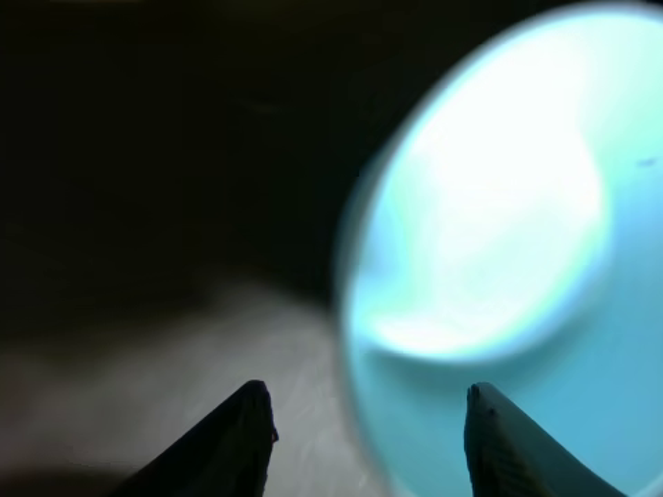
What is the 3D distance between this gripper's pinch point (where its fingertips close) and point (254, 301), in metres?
0.042

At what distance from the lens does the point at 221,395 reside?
124mm

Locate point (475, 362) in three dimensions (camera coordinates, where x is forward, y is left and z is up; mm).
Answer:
(142, -47, -37)

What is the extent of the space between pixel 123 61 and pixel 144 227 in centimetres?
3.8

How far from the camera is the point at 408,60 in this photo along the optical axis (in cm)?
11.9

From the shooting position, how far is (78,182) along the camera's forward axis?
4.16 inches

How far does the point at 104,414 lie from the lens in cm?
11.7

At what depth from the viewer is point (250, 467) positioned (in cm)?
8.3

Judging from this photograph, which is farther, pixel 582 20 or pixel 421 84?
pixel 421 84

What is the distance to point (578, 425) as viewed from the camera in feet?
0.429

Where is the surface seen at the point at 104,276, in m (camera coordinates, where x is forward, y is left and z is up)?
(0.111, 0.054, -0.007)

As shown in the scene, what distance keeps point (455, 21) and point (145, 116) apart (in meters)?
0.084

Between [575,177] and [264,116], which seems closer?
[264,116]

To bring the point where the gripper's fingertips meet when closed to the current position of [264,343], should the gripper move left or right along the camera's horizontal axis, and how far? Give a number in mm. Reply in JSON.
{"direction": "left", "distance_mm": 24}

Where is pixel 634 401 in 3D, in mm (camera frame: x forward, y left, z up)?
(128, -91, -46)

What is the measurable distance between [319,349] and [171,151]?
0.216 feet

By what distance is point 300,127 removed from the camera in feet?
0.380

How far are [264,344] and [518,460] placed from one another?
7.7cm

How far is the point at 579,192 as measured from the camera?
0.453 ft

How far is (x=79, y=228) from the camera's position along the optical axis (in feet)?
0.353

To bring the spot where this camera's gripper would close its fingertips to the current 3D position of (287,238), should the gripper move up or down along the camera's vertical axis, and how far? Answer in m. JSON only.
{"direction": "up", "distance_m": 0.037}

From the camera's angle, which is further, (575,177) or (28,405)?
(575,177)

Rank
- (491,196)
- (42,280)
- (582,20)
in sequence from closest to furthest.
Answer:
(582,20) → (42,280) → (491,196)

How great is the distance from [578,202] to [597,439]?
0.073m

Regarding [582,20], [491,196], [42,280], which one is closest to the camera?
[582,20]

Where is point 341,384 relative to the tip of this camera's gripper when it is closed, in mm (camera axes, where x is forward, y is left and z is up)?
(38, 2, -7)
